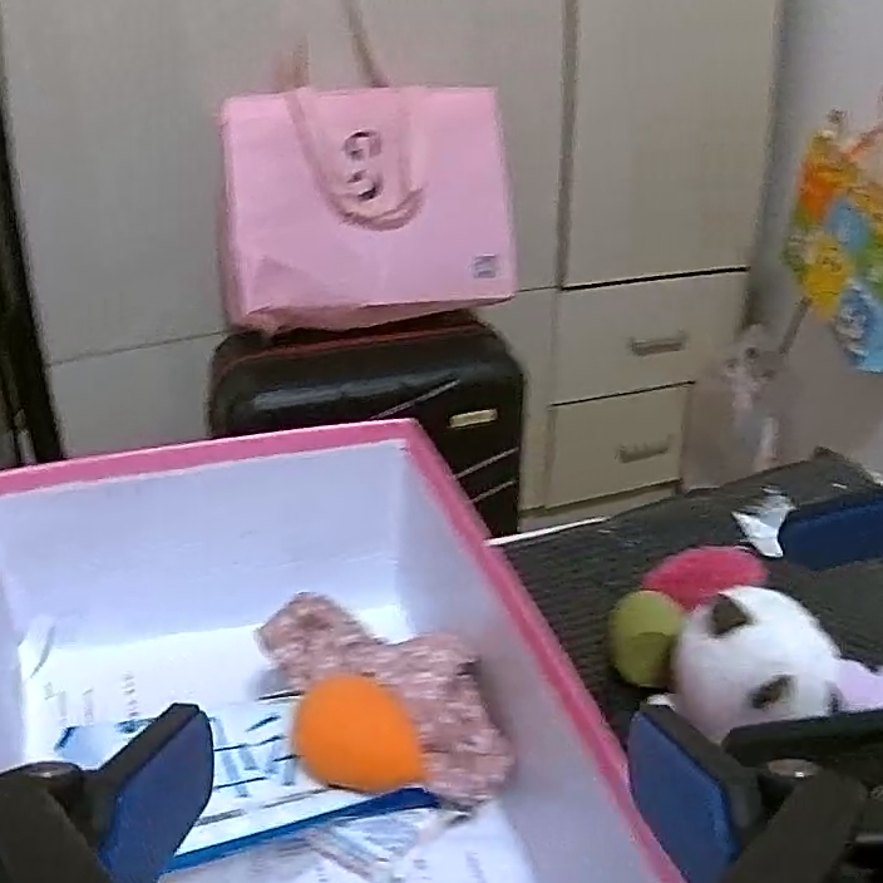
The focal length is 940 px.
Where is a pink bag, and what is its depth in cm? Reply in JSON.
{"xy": [368, 207], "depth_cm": 99.5}
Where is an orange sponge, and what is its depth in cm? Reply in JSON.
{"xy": [353, 734], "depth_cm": 32.0}
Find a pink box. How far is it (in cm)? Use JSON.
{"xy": [151, 563], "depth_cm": 42.9}
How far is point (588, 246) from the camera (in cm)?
124.6
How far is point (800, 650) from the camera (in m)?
0.367
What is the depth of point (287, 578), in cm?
45.7
